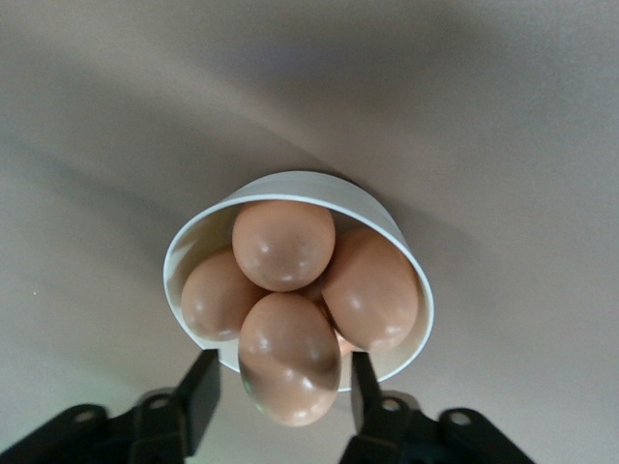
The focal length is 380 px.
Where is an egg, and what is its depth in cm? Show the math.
Location: (282, 237)
Edge pixels: (233, 246), (334, 246)
Span in the image = 334 - 233 = 101 px
Physical span ≈ 3.8 cm
Depth = focal length × physical span / span in the image = 380 × 3.8 / 101 = 14.3 cm
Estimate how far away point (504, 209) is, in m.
0.171
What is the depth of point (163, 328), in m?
0.262
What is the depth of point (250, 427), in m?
0.327
